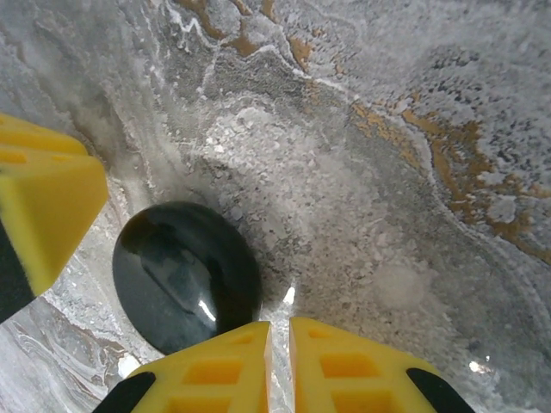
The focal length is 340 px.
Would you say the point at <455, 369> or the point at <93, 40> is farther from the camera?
point at <93, 40>

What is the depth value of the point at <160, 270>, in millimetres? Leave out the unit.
90

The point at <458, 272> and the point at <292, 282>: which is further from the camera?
point at <292, 282>

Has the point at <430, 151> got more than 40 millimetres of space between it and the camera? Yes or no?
yes

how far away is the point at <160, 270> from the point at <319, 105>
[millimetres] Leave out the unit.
59

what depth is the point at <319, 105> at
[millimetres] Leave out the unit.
79

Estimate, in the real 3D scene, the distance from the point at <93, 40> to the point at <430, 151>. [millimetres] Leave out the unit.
106

